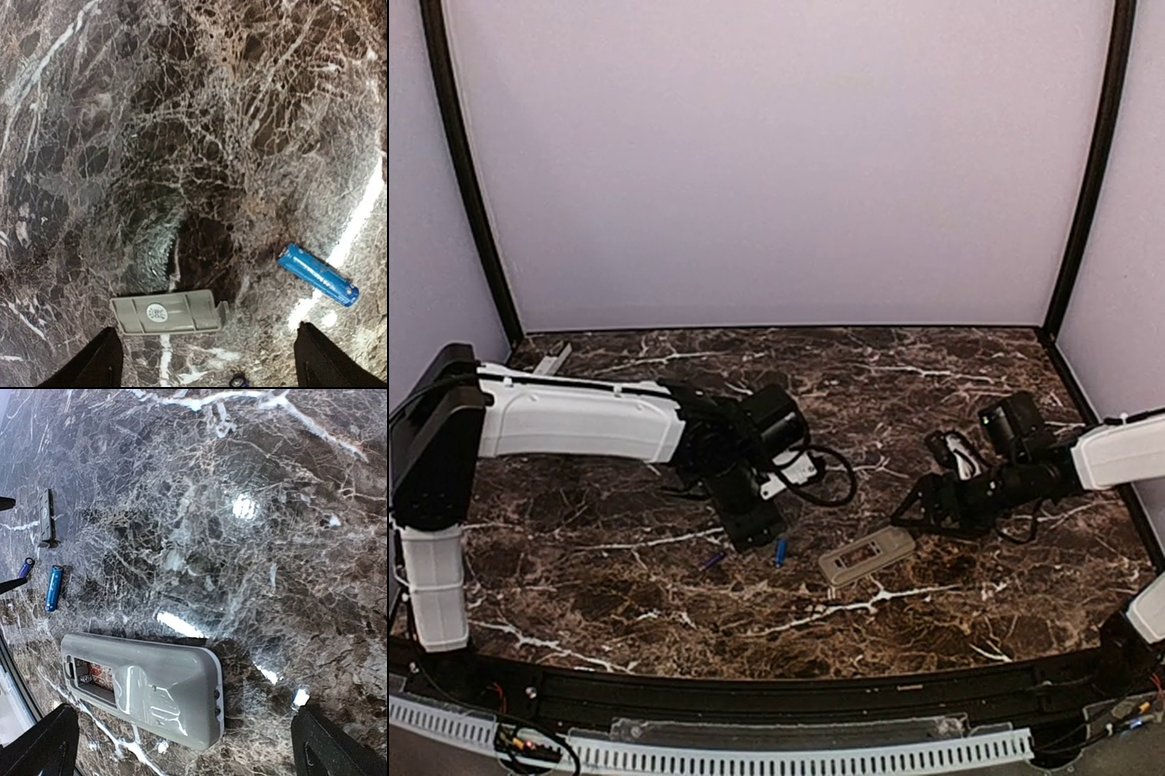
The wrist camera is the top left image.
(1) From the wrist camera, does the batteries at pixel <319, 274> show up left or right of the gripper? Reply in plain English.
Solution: To center on the batteries at pixel <319, 274>, the arm must translate right.
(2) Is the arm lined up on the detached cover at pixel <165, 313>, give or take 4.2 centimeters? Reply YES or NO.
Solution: YES.
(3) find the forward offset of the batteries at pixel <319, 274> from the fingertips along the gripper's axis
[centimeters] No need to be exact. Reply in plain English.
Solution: For the fingertips to be even with the batteries at pixel <319, 274>, the arm must advance 2 centimeters.
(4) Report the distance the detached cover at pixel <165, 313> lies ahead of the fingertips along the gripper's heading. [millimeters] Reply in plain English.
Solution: The forward distance from the fingertips along the gripper's pointing direction to the detached cover at pixel <165, 313> is 31 millimeters.
